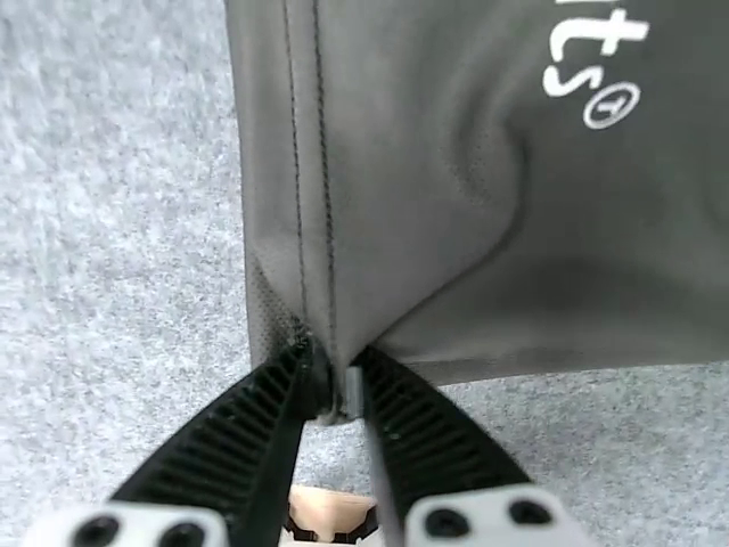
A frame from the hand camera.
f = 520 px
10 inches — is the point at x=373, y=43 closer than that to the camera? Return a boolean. true
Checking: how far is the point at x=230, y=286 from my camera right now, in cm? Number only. 17.0
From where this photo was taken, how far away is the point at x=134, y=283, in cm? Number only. 17.0
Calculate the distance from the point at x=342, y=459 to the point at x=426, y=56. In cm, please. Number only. 15.7
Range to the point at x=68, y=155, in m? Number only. 0.148
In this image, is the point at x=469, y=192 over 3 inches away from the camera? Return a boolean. true
